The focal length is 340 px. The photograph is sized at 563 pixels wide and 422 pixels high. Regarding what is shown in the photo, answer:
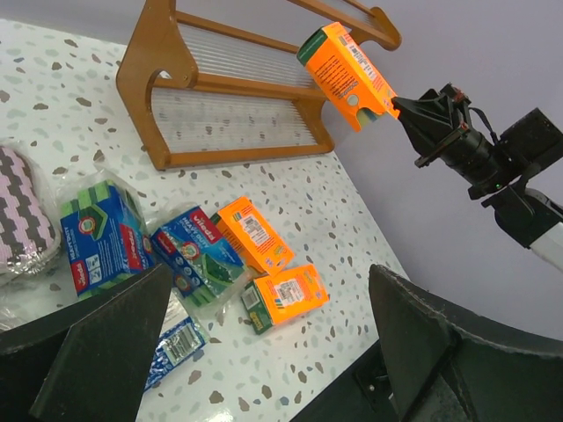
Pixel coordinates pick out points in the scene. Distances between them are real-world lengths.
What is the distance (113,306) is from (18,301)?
0.345 meters

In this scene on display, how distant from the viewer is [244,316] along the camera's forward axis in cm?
50.9

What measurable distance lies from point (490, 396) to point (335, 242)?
0.685 metres

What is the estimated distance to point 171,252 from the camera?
428 millimetres

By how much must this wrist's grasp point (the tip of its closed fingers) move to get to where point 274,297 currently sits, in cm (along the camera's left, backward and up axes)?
(1.0, -35.1, -9.7)

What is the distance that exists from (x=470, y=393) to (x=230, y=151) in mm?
609

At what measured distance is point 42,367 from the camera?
7.0cm

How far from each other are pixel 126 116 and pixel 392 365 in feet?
1.876

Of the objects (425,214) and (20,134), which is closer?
(20,134)

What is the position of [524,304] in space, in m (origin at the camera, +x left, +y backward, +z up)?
(-0.517, -0.739, -0.198)

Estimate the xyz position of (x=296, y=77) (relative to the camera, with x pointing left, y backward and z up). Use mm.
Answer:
(-18, -689, 274)

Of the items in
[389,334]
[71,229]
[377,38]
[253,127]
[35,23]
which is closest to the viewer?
[389,334]

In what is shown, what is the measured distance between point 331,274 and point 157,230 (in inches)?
14.56

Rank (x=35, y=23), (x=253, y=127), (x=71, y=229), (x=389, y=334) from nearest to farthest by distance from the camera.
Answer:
(x=389, y=334) < (x=71, y=229) < (x=35, y=23) < (x=253, y=127)

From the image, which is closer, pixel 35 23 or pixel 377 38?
pixel 35 23

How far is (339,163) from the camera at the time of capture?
36.80 inches

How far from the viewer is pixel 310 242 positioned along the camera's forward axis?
27.19 inches

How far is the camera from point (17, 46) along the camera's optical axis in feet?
1.620

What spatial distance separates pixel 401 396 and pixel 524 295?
2.622 feet

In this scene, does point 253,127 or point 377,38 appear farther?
point 253,127

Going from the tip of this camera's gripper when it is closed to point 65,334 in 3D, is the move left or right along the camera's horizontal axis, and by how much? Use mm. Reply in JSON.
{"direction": "left", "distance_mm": 42}

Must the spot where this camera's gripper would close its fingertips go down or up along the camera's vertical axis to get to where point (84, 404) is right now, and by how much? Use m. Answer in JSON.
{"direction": "down", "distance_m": 0.023}

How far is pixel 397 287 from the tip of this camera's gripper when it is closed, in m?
0.057

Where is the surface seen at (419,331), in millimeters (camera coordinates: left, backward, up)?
(-37, -94, -33)

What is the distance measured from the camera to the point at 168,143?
1.914ft

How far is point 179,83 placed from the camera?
464mm

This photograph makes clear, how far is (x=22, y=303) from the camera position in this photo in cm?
35.1
